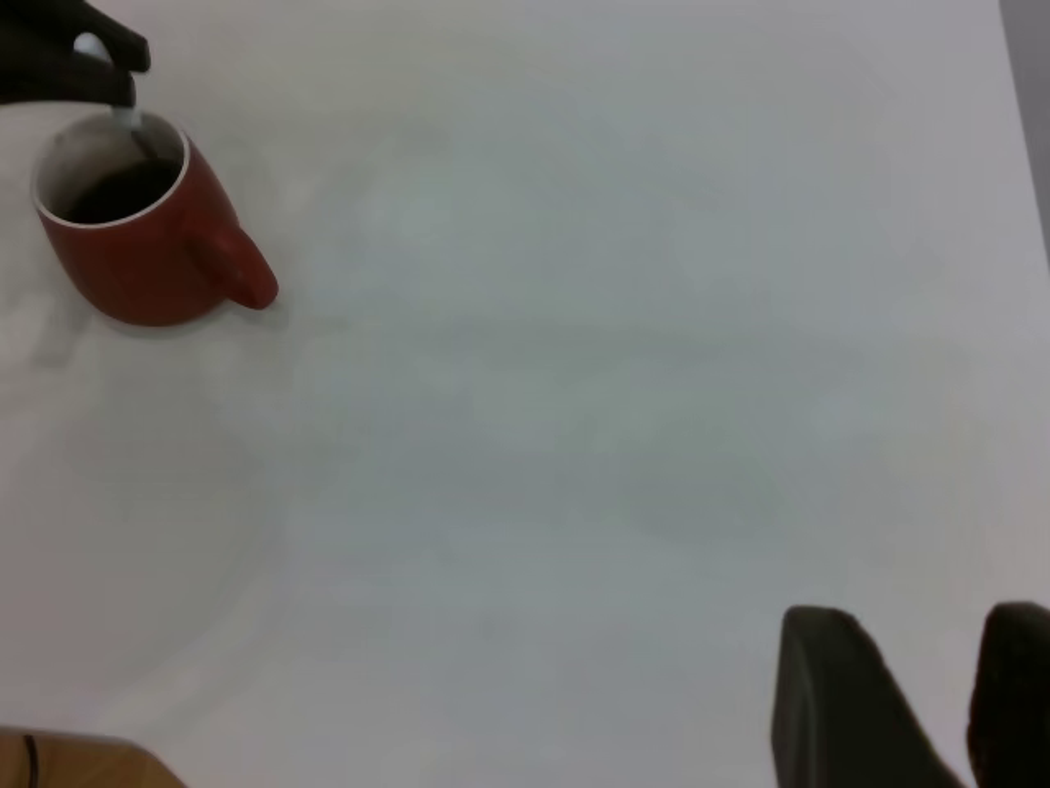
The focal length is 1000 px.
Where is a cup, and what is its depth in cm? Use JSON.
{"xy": [158, 266], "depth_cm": 52.7}
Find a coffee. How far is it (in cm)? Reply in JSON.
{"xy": [125, 192], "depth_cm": 56.2}
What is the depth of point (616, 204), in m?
0.618
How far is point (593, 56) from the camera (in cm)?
68.2
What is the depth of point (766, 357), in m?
0.562
